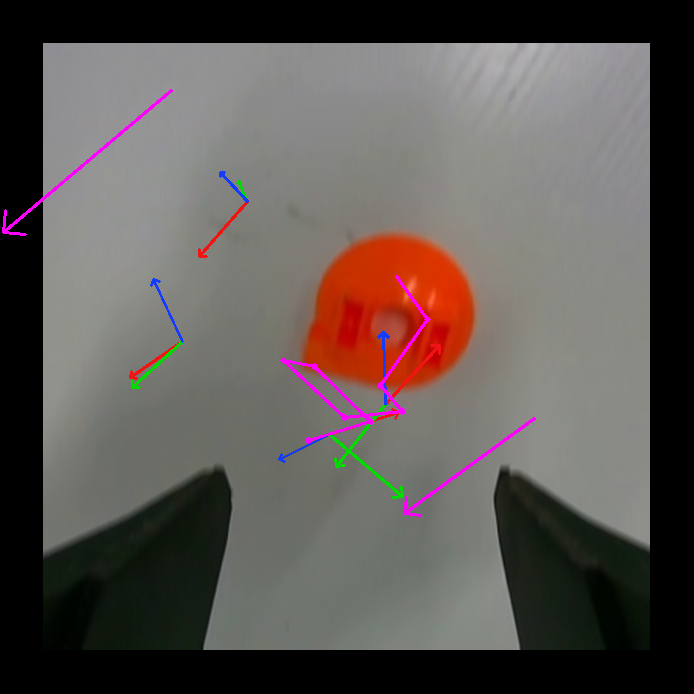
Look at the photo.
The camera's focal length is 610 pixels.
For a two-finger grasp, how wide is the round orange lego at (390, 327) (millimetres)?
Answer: 46 millimetres
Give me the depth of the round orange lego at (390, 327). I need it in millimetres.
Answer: 178 millimetres
